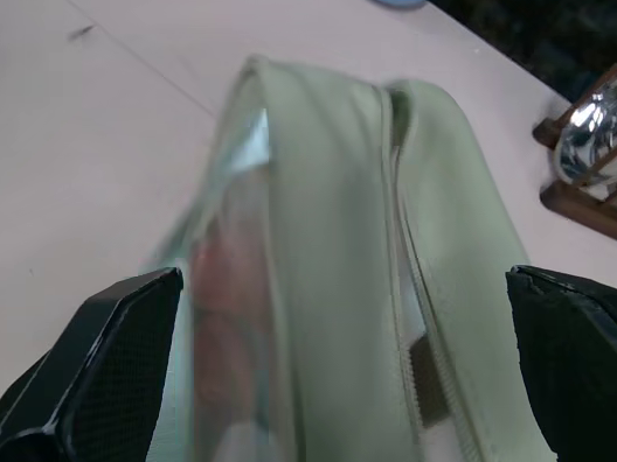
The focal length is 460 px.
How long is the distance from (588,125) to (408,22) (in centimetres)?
23.4

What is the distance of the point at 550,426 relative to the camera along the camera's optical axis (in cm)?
8.0

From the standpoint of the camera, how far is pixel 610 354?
66 mm

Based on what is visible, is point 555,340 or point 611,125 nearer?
point 555,340

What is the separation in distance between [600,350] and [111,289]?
0.08 m

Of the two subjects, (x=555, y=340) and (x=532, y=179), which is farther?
(x=532, y=179)

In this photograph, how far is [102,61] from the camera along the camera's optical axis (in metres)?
0.34

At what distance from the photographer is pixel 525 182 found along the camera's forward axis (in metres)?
0.46

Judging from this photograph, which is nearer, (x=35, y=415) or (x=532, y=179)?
(x=35, y=415)

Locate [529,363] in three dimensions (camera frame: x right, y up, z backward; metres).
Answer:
(0.043, -0.026, -0.089)

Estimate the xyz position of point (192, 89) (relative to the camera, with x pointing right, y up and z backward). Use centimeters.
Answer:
(-9.1, 11.1, -36.1)

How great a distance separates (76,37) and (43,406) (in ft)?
1.20

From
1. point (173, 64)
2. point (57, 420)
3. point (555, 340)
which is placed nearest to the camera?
point (57, 420)

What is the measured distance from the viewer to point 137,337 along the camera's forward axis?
0.08 m

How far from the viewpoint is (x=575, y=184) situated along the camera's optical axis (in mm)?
449

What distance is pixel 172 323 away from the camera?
100 millimetres

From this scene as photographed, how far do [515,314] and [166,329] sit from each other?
2.89 inches

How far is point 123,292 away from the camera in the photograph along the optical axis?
8.1 centimetres

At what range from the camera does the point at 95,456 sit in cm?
6.1

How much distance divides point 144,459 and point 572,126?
0.52 meters

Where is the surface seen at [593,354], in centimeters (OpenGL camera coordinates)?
(4.2, -1.8, -6.9)

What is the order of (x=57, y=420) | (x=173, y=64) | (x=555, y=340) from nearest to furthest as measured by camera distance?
(x=57, y=420) < (x=555, y=340) < (x=173, y=64)
